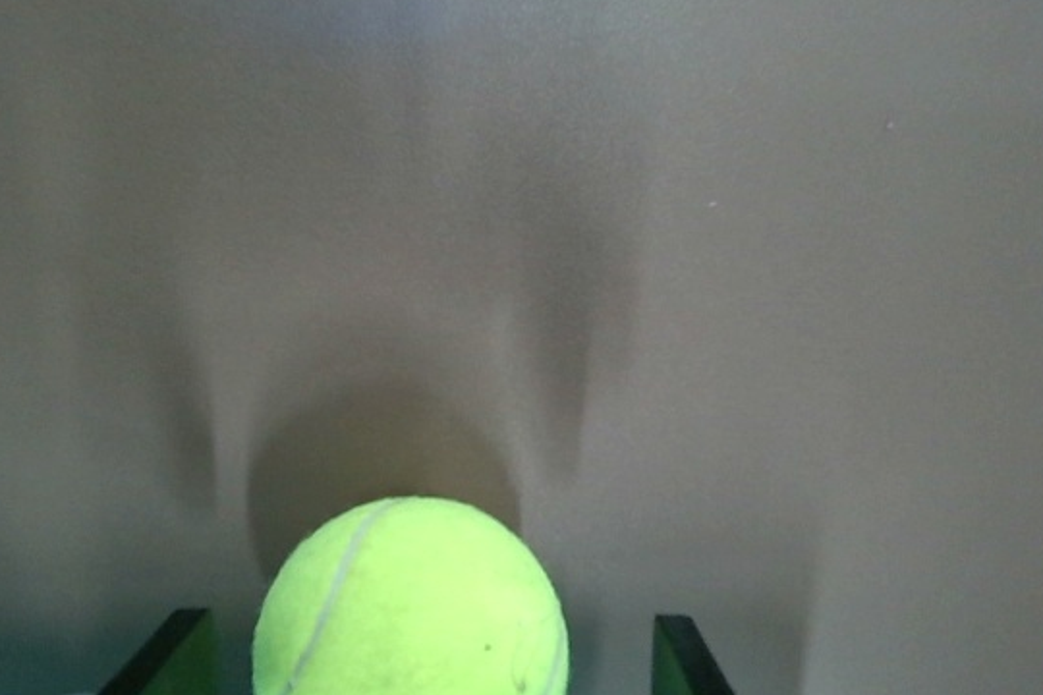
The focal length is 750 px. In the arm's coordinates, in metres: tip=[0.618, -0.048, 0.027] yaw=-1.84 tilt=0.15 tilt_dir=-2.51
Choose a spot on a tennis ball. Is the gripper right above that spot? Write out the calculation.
Tennis ball: at (410, 641)
Spot straight below the gripper: (440, 632)
Gap right in the picture ≈ -0.006 m
Gap up in the picture ≈ 0.010 m
Picture right, in the arm's axes = (cos(yaw), sin(yaw)) = (cos(-1.84), sin(-1.84)) = (-0.266, -0.964)
Picture up, in the arm's axes = (-sin(yaw), cos(yaw)) = (0.964, -0.266)
Move = gap right × picture right + gap up × picture up = -0.006 × (-0.266, -0.964) + 0.010 × (0.964, -0.266) = (0.011, 0.003) m
Goal = tip + move = (0.618, -0.048) + (0.011, 0.003) = (0.629, -0.045) m
Distance to move = √(0.011² + 0.003²) = 0.011 m
Lined up (within 0.02 m)? 0.011 < 0.02, so yes
